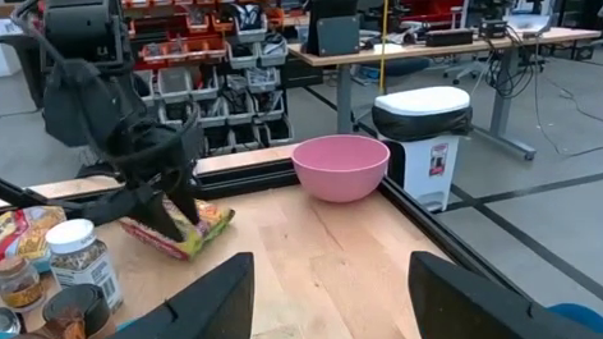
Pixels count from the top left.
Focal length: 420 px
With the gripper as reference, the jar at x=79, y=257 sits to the left.
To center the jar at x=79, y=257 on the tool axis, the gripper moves 21.8 cm left and 14.3 cm down.
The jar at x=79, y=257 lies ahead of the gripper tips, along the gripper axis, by 26.2 cm.
